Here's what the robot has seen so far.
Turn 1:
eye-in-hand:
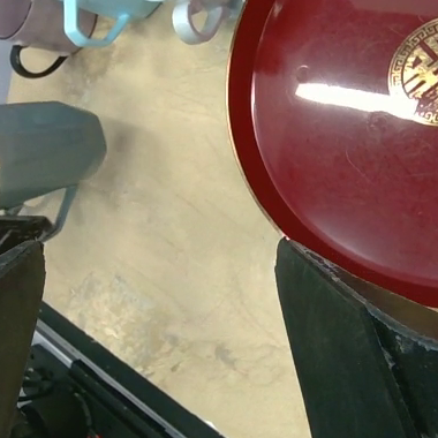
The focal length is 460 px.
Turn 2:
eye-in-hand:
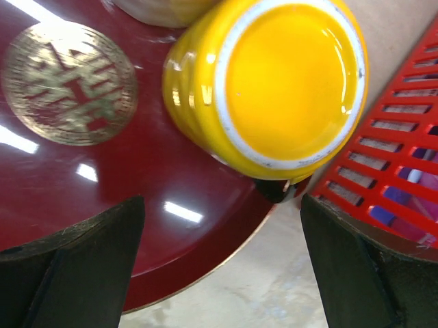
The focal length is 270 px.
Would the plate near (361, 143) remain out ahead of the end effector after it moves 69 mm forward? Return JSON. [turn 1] {"answer": true}
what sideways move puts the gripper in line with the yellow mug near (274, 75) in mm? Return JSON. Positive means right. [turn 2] {"right_mm": 21}
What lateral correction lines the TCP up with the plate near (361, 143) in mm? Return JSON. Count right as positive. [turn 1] {"right_mm": 143}
